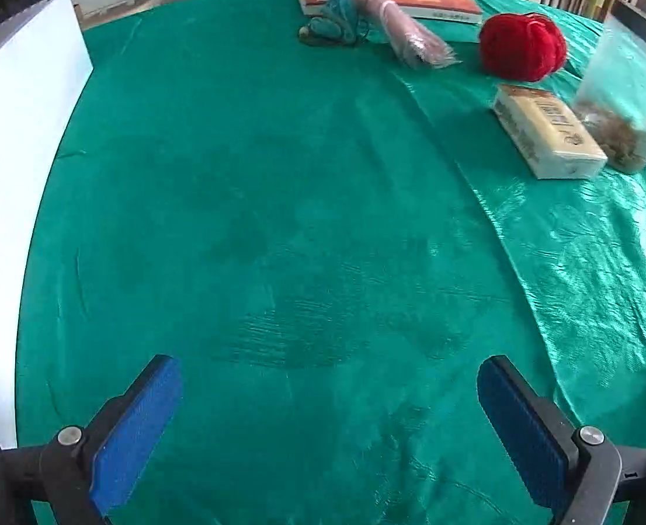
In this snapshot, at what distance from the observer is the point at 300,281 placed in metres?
0.15

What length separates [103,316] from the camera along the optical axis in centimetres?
14.4

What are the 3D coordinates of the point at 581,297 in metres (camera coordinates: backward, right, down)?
(-0.148, 0.131, 0.018)

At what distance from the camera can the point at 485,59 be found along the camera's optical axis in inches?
9.99

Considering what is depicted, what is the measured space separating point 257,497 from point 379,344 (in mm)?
76

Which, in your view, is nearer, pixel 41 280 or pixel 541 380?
pixel 541 380

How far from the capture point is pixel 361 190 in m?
0.18

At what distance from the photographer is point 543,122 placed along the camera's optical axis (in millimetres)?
183

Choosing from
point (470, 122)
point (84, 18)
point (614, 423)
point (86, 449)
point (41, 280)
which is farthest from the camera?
point (84, 18)

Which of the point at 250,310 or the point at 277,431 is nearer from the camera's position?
the point at 277,431

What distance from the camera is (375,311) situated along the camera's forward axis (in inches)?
5.82

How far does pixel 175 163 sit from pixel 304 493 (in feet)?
0.60

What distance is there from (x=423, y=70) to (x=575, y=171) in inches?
5.67

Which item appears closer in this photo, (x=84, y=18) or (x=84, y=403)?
(x=84, y=403)

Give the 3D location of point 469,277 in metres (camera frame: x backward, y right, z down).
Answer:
(-0.156, 0.067, 0.007)

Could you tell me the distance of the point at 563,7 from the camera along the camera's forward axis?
1449 mm

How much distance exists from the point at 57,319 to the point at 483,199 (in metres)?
0.23

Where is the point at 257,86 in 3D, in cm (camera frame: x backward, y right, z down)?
(-23.7, -4.8, -12.8)

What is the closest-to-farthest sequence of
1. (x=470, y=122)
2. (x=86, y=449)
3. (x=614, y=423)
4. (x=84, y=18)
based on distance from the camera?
(x=86, y=449)
(x=614, y=423)
(x=470, y=122)
(x=84, y=18)

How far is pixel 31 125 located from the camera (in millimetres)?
171

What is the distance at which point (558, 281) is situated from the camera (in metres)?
0.15

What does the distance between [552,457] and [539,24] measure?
31.5 cm

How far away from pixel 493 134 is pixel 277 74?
0.16m
